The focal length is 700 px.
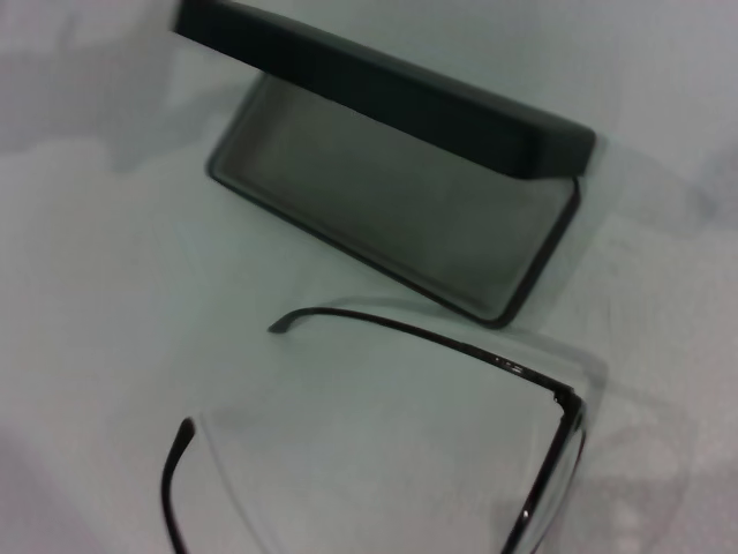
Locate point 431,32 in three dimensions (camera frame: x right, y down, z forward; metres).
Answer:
(0.026, -0.118, 0.337)

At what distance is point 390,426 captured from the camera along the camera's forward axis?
0.293m

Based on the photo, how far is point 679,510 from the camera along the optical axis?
0.249 m

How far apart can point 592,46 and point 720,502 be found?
19.1cm

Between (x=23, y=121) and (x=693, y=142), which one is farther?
(x=23, y=121)

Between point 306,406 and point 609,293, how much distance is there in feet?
0.450

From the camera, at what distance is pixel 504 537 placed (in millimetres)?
267

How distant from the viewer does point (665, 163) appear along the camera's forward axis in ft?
0.928

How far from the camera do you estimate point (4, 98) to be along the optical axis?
43.8cm

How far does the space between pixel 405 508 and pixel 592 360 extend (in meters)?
0.095

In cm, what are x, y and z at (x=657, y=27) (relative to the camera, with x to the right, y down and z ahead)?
(11.9, -10.7, 29.9)

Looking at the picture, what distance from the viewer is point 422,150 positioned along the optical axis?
0.321 meters

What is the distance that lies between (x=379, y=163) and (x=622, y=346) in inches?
5.33

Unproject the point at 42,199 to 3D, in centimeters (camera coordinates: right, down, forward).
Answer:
(-19.1, -4.5, 40.2)

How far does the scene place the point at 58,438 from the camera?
35.3cm

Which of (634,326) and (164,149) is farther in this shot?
(164,149)

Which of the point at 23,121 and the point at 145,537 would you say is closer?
the point at 145,537

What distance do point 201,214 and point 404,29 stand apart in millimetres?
137

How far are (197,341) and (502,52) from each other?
19.7cm

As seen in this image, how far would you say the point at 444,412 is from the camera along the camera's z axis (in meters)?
0.287

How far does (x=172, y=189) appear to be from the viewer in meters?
0.369
